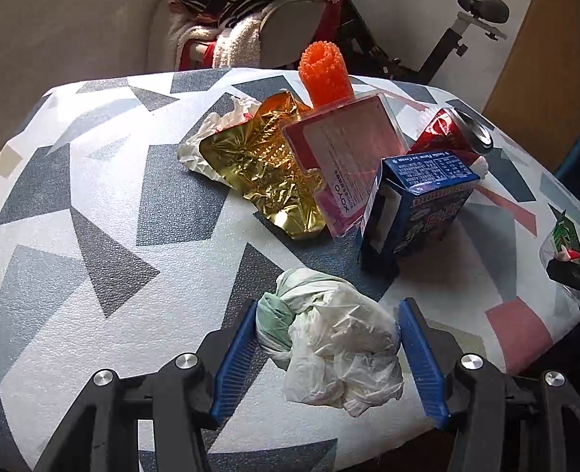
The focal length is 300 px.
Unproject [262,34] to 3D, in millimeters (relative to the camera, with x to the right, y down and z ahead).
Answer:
(-93, -550, 695)

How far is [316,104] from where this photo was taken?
274mm

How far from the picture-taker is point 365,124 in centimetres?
28.1

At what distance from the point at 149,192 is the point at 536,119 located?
2.880ft

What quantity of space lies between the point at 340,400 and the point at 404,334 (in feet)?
0.11

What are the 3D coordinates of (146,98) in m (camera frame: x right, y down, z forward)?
(-0.227, -0.204, 0.388)

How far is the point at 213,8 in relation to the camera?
29.20 inches

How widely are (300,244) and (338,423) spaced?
0.458 feet

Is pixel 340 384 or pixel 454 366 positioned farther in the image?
pixel 340 384

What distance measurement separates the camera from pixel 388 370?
0.316 ft

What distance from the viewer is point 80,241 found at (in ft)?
0.70

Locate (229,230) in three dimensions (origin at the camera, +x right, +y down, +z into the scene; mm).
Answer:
(-50, -4, 244)

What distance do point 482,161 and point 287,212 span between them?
0.25m

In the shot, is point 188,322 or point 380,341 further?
point 188,322

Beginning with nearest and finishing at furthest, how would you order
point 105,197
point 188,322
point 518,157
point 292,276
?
point 292,276, point 188,322, point 105,197, point 518,157

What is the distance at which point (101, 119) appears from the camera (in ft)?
1.12

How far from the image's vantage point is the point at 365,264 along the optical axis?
0.24m

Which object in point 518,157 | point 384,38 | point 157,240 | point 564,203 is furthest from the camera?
point 384,38

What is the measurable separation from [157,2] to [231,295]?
3.920 feet

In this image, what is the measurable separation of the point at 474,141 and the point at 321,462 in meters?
0.27

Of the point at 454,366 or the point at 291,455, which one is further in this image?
the point at 291,455

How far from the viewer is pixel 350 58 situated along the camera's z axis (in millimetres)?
1134

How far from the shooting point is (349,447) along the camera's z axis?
0.483 feet
